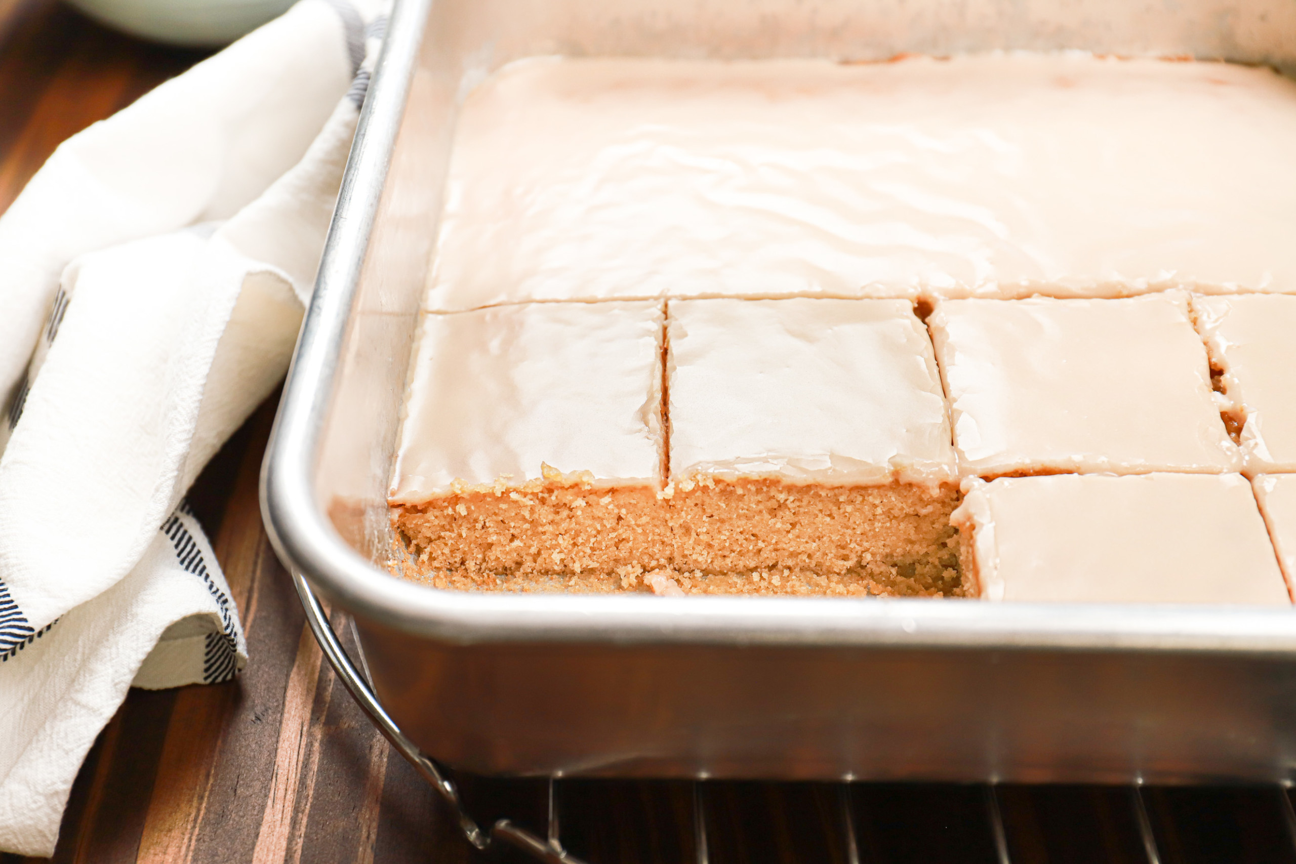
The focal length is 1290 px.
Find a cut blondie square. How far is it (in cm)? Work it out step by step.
Position in the image: (1119, 539)
Edges: (961, 531), (1271, 547)
Size in pixels = sqrt((1271 - 961)^2 + (547 - 531)^2) = 310 px
Real size ≈ 5.6 cm
Distance from the camera = focal length * real size / size in pixels = 1290 * 5.6 / 310 = 23.3 cm
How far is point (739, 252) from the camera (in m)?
0.279
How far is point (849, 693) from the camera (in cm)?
19.5
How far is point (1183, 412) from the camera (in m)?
0.249
